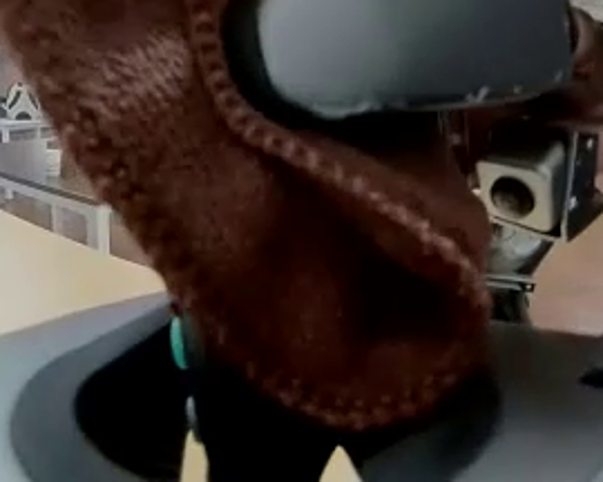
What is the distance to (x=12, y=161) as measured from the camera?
105.1 centimetres

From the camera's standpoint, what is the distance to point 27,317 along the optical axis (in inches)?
16.11

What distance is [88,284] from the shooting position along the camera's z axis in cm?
51.5

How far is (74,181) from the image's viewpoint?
96.9cm

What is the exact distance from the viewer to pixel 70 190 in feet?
2.935

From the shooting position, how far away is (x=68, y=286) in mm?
497

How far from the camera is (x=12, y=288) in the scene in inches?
17.67

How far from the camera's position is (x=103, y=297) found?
0.492 metres

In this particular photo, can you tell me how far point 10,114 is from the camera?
2253 mm
